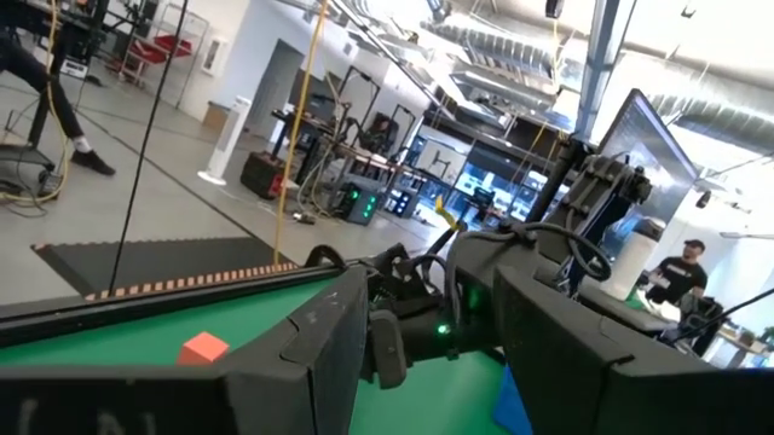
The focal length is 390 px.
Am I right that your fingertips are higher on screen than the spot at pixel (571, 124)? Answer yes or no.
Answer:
no
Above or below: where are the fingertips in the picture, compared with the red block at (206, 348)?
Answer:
above
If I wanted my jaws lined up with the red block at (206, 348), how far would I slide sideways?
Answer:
left 17.6 cm
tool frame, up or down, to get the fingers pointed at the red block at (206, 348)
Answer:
down
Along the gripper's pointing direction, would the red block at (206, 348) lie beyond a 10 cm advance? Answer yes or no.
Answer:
yes
